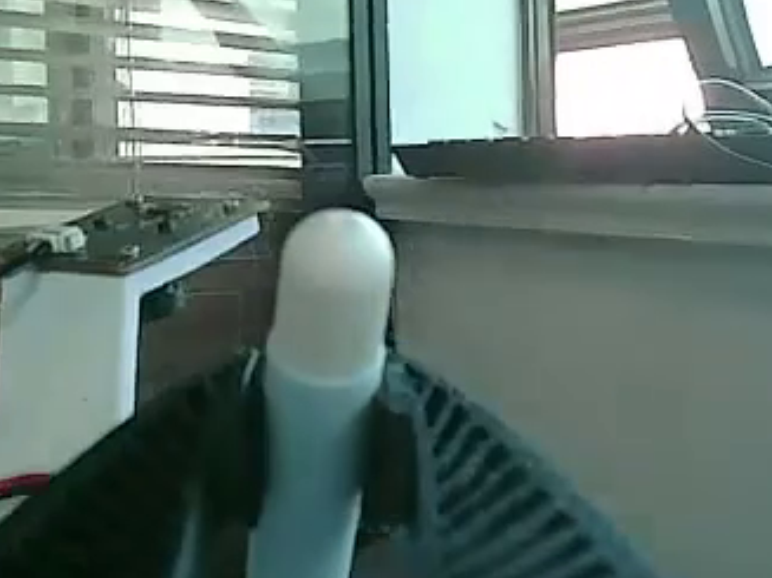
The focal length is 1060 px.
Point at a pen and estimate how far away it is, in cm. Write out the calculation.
Position in the image: (305, 435)
Opposite edges: (266, 472), (365, 481)
Apparent span = sqrt((365 - 266)^2 + (481 - 472)^2) = 99 px
True span: about 1.2 cm
Depth = focal length * true span / apparent span = 1060 * 1.2 / 99 = 12.8 cm
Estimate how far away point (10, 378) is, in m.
0.20
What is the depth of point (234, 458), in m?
0.12
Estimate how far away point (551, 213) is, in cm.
63.9
